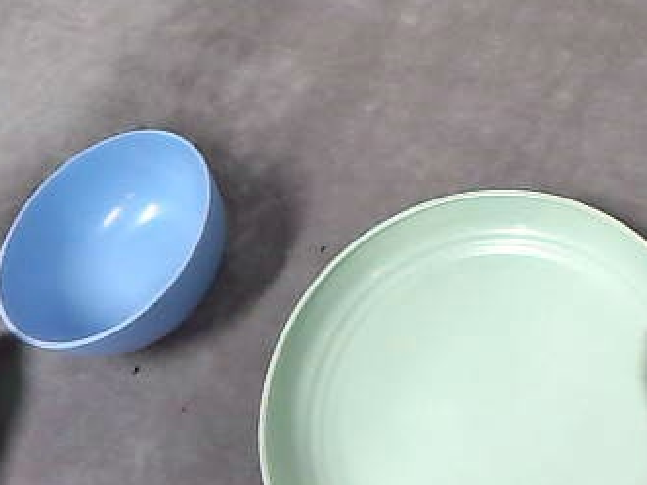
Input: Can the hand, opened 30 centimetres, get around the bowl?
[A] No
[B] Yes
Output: [B]
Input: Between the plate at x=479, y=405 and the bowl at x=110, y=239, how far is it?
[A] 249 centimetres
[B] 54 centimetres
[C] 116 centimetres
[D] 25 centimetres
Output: [D]
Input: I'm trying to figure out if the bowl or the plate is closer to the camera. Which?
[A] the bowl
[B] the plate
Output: [B]
